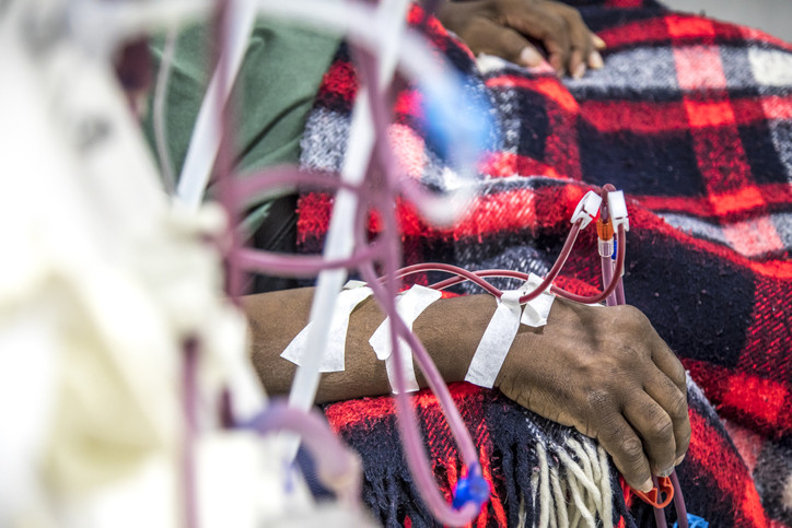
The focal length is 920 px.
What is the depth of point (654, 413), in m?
0.512
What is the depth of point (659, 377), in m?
0.528
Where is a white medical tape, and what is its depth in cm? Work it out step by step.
Pixel: (408, 316)
Edges: (391, 388), (417, 284)
Apparent span = √((417 - 391)² + (388 - 284)²) = 107 px
True span ≈ 6.5 cm
Depth = focal length × true span / apparent span = 920 × 6.5 / 107 = 55.9 cm
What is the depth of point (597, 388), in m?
0.520
